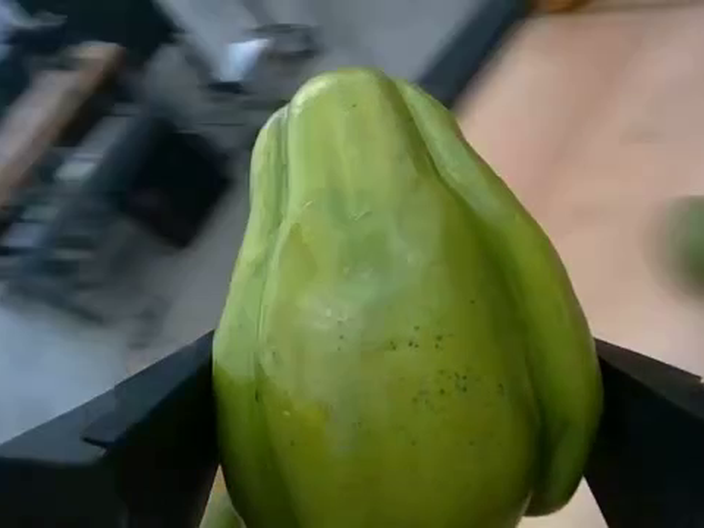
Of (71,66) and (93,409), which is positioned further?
(71,66)

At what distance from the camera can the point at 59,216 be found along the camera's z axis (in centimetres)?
235.6

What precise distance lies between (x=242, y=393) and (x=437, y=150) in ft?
0.17

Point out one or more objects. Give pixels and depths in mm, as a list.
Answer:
- green squash [404, 317]: 68 mm

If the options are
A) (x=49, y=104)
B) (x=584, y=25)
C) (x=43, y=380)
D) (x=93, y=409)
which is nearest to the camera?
(x=93, y=409)

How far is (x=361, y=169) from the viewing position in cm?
7.8

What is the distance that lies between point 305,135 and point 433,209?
27mm

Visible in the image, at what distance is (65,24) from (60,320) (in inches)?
64.37

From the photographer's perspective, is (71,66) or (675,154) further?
(71,66)

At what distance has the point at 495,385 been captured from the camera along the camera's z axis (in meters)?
0.07

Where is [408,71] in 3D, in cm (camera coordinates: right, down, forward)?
(25.6, -87.8, 217.3)

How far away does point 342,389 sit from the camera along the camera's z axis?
2.65 inches

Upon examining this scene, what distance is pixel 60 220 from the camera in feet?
7.95

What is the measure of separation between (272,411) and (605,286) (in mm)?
341

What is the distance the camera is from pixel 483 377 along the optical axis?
6.7 cm

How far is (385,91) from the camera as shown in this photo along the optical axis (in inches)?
3.37

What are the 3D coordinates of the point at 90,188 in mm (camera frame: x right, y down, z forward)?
(-1308, -377, 2334)

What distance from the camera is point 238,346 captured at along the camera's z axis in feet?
0.26
